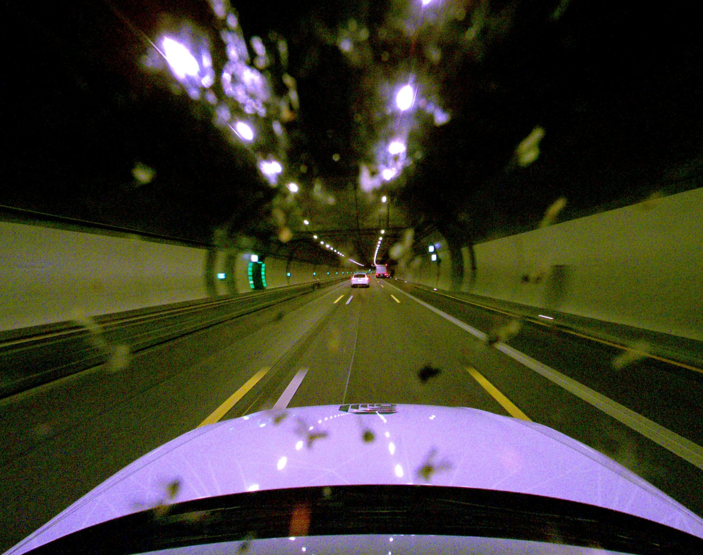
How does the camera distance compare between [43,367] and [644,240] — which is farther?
[644,240]

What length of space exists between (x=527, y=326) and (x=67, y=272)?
14.6 m

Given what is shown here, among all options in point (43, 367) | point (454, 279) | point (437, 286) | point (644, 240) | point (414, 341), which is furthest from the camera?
point (437, 286)

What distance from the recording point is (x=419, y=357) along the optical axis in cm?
626

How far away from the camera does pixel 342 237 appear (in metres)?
37.9

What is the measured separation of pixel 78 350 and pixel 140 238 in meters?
11.2

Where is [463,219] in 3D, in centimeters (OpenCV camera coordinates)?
(667, -343, 2072)

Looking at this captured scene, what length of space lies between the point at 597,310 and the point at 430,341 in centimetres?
576

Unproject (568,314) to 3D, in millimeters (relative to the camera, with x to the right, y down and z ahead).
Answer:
(6831, 1138, 10912)

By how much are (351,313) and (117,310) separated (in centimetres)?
924

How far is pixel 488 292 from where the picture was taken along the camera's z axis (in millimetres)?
18851

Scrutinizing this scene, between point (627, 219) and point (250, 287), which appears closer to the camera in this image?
point (627, 219)

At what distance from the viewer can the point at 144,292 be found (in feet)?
53.3

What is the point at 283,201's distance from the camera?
25.6 m

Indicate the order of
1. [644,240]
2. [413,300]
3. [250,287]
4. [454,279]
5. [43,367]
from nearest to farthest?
[43,367] → [644,240] → [413,300] → [454,279] → [250,287]

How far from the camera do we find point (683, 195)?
704cm

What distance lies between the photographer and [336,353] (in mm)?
6757

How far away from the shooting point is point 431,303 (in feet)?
55.3

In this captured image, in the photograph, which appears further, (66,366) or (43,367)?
(66,366)

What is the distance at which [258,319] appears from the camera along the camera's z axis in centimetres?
1178

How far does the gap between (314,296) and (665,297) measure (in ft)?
59.0

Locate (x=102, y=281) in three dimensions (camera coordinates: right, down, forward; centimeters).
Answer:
(-945, 15, 1379)

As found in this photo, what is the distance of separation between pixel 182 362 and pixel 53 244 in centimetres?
883
